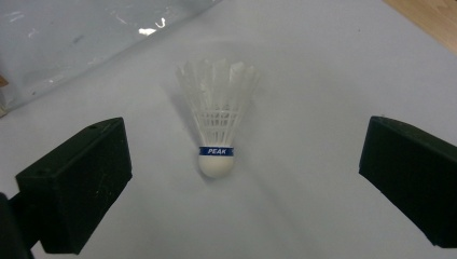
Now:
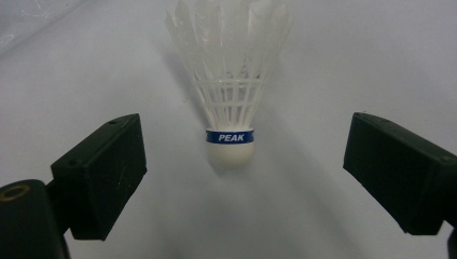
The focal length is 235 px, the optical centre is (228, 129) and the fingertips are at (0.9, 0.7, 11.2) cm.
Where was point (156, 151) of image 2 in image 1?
[159, 164]
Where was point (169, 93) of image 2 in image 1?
[172, 122]
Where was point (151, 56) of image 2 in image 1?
[161, 96]
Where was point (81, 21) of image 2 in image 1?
[111, 69]
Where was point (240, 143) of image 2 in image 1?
[224, 155]
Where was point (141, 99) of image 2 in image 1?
[151, 126]
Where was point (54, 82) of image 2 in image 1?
[85, 111]
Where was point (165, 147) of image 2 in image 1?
[166, 161]
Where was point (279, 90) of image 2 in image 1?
[253, 122]
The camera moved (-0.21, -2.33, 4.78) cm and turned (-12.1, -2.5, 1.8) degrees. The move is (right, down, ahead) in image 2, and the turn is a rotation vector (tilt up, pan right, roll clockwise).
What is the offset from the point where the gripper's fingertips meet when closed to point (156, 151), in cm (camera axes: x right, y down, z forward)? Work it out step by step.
Match in image 1: (159, 164)
Lens distortion: small
Without the rotation = (159, 164) rotated by (12.1, 2.5, -1.8) degrees = (171, 116)
Shift in y = 116 - 151 = -35 px
Pixels from centre = 116 - 129 = -13 px
Depth = (focal length * move down - pixels from centre * move ahead) / shift = (235 * (-2.33) - (-13) * 4.78) / (-35) = (-547.55 - (-62.14)) / (-35) = -485.41 / (-35) = 13.9 cm
Right of the camera = (x - centre x) * depth / focal length = (156 - 228) * 13.9 / 235 = -4.3 cm
Down from the camera = (y - centre y) * depth / focal length = (151 - 129) * 13.9 / 235 = 1.3 cm
Offset = (right, down, depth) - fingertips = (-4.3, 1.3, 13.9) - (0.9, 0.7, 11.2) = (-5.2, 0.6, 2.7) cm
Between the fingers? no
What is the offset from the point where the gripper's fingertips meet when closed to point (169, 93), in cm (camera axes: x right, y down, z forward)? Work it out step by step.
Match in image 1: (172, 122)
Lens distortion: small
Without the rotation = (172, 122) rotated by (12.1, 2.5, -1.8) degrees = (180, 73)
Shift in y = 73 - 93 = -20 px
Pixels from centre = 73 - 129 = -56 px
Depth = (focal length * move down - pixels from centre * move ahead) / shift = (235 * (-2.33) - (-56) * 4.78) / (-20) = (-547.55 - (-267.68)) / (-20) = -279.87 / (-20) = 14.0 cm
Right of the camera = (x - centre x) * depth / focal length = (169 - 228) * 14.0 / 235 = -3.5 cm
Down from the camera = (y - centre y) * depth / focal length = (93 - 129) * 14.0 / 235 = -2.1 cm
Offset = (right, down, depth) - fingertips = (-3.5, -2.1, 14.0) - (0.9, 0.7, 11.2) = (-4.4, -2.8, 2.8) cm
Between the fingers? no
